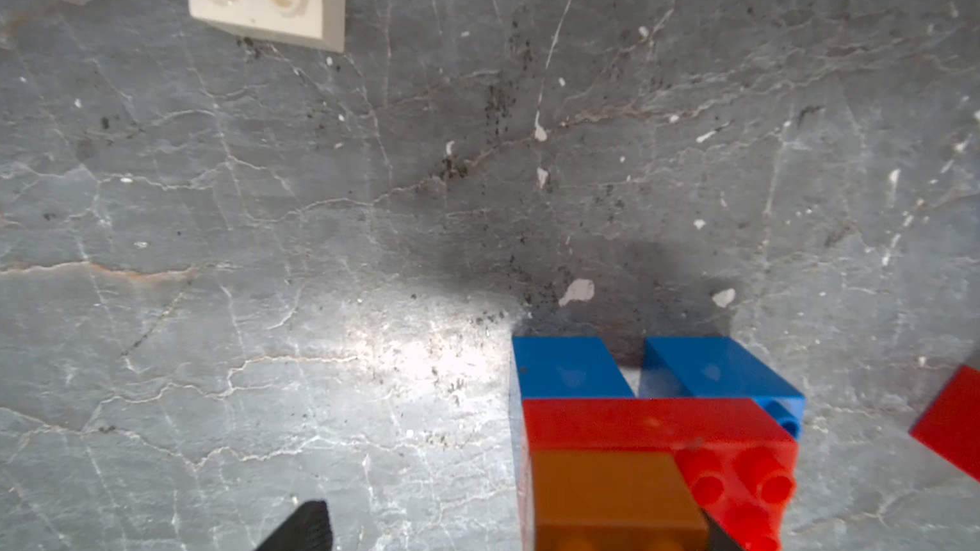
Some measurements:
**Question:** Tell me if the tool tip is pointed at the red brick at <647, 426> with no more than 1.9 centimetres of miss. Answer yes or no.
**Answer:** no

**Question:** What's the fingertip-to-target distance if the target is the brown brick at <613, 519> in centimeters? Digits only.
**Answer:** 2.7

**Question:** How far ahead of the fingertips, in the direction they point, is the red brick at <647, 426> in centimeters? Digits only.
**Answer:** 1.6

